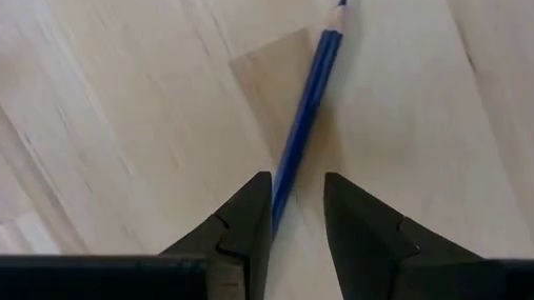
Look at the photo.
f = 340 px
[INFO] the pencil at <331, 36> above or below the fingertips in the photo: above
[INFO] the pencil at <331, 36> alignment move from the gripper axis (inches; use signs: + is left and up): -0.4, 1.8
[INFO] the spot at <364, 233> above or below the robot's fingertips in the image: below
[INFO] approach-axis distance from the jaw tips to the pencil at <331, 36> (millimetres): 27
